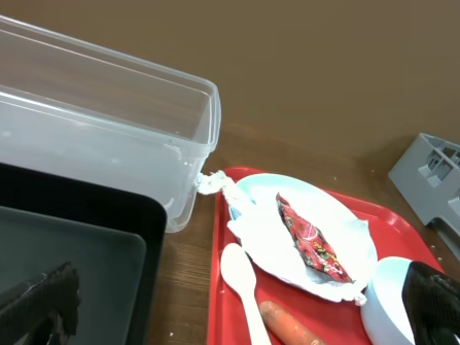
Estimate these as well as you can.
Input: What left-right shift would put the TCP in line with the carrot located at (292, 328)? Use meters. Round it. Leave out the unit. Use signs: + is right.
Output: +0.04
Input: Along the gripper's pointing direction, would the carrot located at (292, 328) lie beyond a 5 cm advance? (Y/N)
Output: Y.
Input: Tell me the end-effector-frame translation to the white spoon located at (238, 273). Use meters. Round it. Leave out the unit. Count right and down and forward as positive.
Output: -0.01, +0.16, +0.16
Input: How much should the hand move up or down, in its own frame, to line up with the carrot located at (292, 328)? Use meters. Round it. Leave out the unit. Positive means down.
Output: +0.17
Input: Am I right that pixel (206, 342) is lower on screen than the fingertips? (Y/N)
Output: Y.
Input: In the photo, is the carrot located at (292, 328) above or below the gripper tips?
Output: Below.
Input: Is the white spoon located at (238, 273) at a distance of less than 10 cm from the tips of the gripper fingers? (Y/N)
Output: N.
